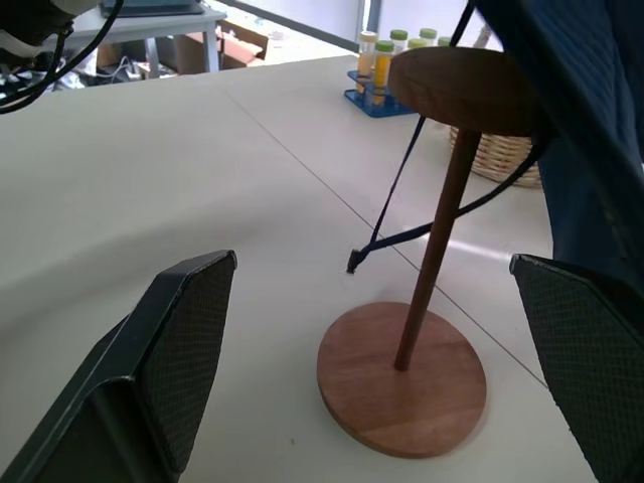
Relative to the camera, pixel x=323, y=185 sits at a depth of 54.2 centimetres.
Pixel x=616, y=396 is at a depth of 6.6 centimetres.
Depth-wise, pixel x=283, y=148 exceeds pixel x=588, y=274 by 54.0 centimetres.
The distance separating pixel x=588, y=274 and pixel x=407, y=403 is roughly 24.9 centimetres.
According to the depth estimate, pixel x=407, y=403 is 29.7 centimetres from the camera.
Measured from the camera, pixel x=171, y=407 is 6.5 centimetres away.
